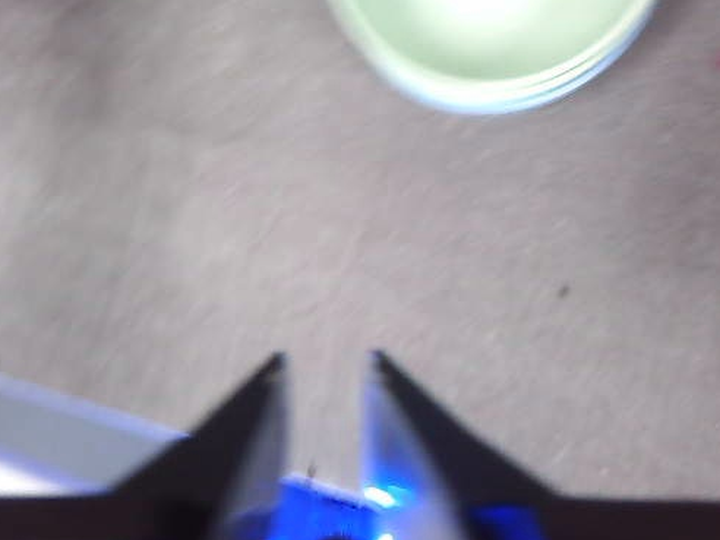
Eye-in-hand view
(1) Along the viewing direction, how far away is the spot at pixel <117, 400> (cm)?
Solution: 39.6 cm.
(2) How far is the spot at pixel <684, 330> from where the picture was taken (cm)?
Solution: 31.8 cm.
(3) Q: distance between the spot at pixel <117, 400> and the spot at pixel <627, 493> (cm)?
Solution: 28.1 cm.
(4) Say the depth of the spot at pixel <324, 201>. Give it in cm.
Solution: 36.9 cm.
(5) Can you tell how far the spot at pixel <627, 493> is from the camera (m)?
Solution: 0.321 m.
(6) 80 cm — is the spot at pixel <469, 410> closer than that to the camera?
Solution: Yes.
